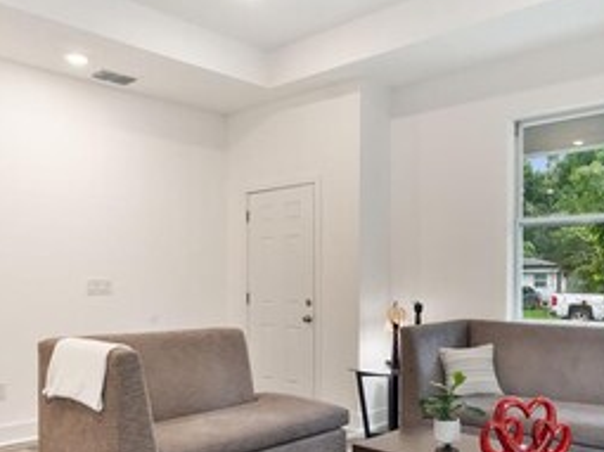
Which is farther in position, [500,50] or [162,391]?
[500,50]

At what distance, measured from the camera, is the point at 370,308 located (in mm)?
4908

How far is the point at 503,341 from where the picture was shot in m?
4.09

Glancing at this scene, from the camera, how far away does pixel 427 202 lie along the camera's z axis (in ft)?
16.3

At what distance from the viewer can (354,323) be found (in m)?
4.87

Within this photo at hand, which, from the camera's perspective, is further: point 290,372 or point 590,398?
point 290,372

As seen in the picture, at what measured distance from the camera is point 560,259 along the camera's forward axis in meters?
4.22

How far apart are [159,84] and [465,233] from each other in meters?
2.69

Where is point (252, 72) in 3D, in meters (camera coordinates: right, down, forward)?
(-0.35, -1.19, 5.20)

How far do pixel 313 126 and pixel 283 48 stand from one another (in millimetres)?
649

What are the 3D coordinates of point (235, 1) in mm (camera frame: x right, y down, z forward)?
(-402, -1469, 4411)

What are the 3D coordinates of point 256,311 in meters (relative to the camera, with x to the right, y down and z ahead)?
(-0.38, 0.81, 5.79)

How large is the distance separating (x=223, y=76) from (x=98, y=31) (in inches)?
40.8

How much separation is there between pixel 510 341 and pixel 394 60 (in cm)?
215

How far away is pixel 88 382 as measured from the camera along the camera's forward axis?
284cm

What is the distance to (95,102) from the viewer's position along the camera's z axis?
5.37m

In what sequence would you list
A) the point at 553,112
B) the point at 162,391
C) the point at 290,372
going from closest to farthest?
1. the point at 162,391
2. the point at 553,112
3. the point at 290,372

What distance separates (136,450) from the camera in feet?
8.81

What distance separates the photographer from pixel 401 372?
12.9 feet

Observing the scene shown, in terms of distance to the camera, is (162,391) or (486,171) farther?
(486,171)

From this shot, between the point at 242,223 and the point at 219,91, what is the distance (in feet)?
4.01

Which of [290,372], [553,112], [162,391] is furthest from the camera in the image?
[290,372]

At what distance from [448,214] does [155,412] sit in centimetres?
266
